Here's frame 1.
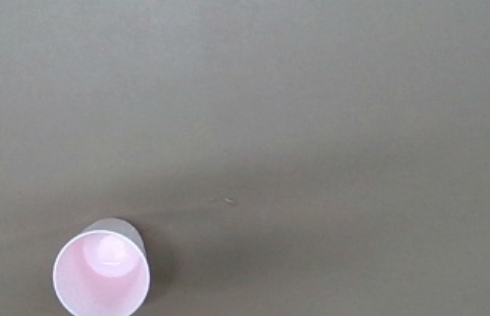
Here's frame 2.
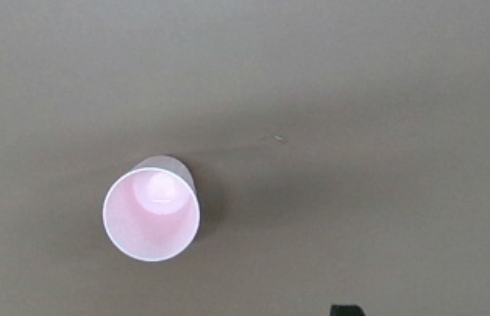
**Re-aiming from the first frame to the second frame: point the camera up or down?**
Down

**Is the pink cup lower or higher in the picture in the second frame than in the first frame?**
Higher

